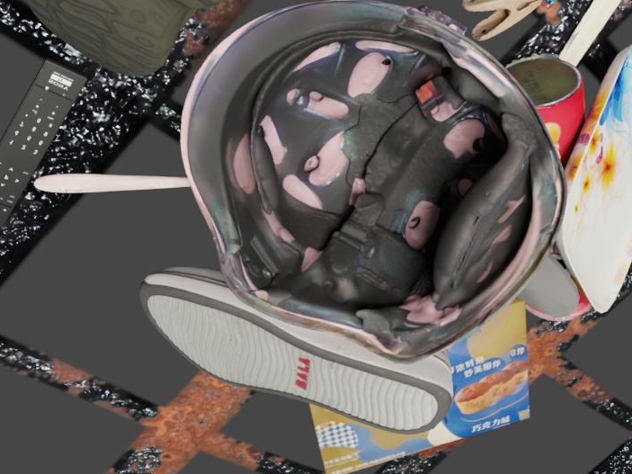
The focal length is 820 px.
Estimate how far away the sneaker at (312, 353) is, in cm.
66.3
